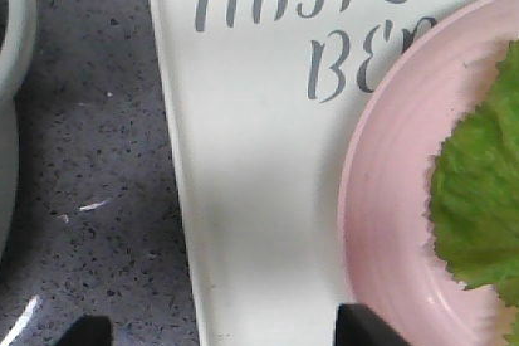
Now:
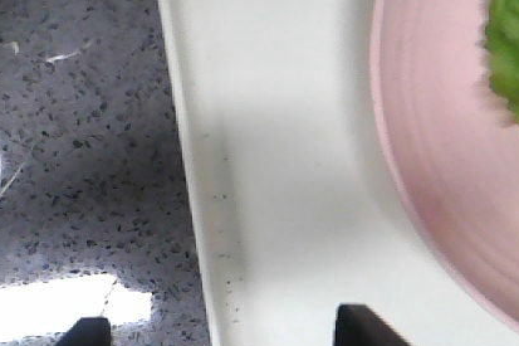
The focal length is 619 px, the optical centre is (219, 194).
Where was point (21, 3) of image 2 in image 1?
[72, 184]
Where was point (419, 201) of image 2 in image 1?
hidden
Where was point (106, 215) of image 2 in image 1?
out of view
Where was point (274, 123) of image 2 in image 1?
[267, 276]
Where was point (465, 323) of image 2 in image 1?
out of view
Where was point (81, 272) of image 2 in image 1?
out of view
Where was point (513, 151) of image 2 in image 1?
[459, 299]
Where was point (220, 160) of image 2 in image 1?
[224, 306]
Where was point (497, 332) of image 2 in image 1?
out of view
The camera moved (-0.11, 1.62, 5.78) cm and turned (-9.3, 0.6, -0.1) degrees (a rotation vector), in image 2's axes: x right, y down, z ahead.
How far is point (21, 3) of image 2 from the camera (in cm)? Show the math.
Match in image 1: (72, 184)
Lens distortion: small
With the camera's turn undone = (72, 184) rotated by (9.3, -0.6, 0.1) degrees = (63, 82)
Disparity in y = 82 − 3 = 79 px
Pixels from centre = 82 − 194 = -112 px
Depth = (focal length × move down − pixels from centre × move ahead) ÷ disparity = (619 × 1.62 − (-112) × 5.78) ÷ 79 = (1002.78 − (-647.36)) ÷ 79 = 1650.14 ÷ 79 = 20.9 cm
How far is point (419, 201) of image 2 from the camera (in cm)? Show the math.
Match in image 1: hidden, so can't triangulate
Depth by eye ≈ 20.0 cm
